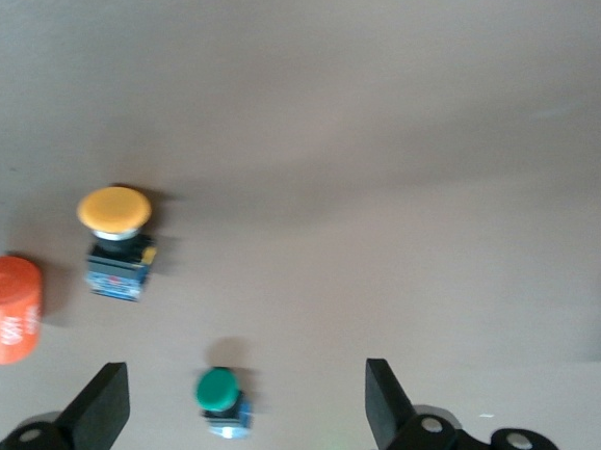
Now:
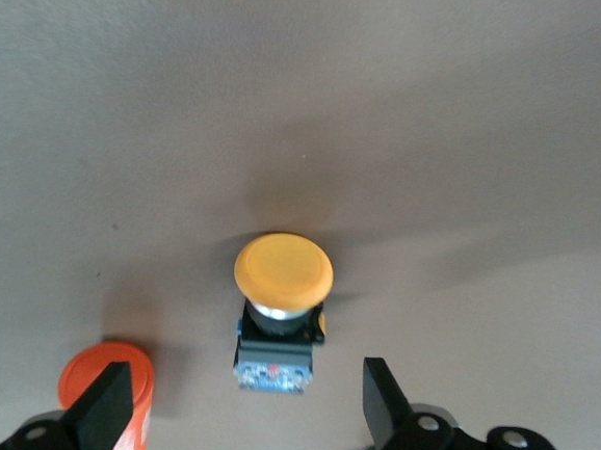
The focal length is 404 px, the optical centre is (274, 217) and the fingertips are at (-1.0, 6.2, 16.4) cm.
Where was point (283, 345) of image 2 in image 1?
[116, 261]
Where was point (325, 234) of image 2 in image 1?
[154, 191]
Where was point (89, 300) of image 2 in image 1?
out of view
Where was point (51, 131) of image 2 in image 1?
out of view
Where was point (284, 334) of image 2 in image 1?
[116, 253]
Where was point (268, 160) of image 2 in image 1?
[110, 136]
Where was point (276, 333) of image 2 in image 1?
[110, 252]
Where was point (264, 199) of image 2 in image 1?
[111, 161]
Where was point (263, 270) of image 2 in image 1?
[97, 205]
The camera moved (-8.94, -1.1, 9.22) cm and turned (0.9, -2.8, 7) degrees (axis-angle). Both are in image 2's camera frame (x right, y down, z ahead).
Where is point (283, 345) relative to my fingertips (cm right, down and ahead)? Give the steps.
In image 1: (116, 261)
Lens distortion: small
With the camera's turn undone = (116, 261) rotated by (-0.9, 2.8, -7) degrees = (145, 284)
Disparity in x = 145 - 283 = -138 px
Pixels from centre = 145 - 274 = -129 px
Depth = (focal length * move right - pixels from centre * move ahead) / disparity = (404 * (-8.94) - (-129) * 9.22) / (-138) = (-3611.76 - (-1189.38)) / (-138) = -2422.38 / (-138) = 17.6 cm
Right of the camera = (x - centre x) * depth / focal length = (283 - 274) * 17.6 / 404 = 0.4 cm
Down from the camera = (y - centre y) * depth / focal length = (345 - 217) * 17.6 / 404 = 5.6 cm
Offset = (right, down, depth) - fingertips = (0.4, 5.6, 17.6) - (-1.0, 6.2, 16.4) = (1.4, -0.6, 1.2) cm
Would closing now pinch that exact spot? maybe
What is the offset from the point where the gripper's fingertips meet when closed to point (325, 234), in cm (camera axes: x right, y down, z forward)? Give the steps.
In image 1: (154, 191)
Lens distortion: small
With the camera's turn undone = (154, 191) rotated by (-0.9, 2.8, -7) degrees = (173, 211)
Disparity in x = 173 - 325 = -152 px
Pixels from centre = 173 - 274 = -101 px
Depth = (focal length * move right - pixels from centre * move ahead) / disparity = (404 * (-8.94) - (-101) * 9.22) / (-152) = (-3611.76 - (-931.22)) / (-152) = -2680.54 / (-152) = 17.6 cm
Right of the camera = (x - centre x) * depth / focal length = (325 - 274) * 17.6 / 404 = 2.2 cm
Down from the camera = (y - centre y) * depth / focal length = (234 - 217) * 17.6 / 404 = 0.7 cm
Offset = (right, down, depth) - fingertips = (2.2, 0.7, 17.6) - (-1.0, 6.2, 16.4) = (3.2, -5.5, 1.2) cm
Would closing now pinch that exact spot? no
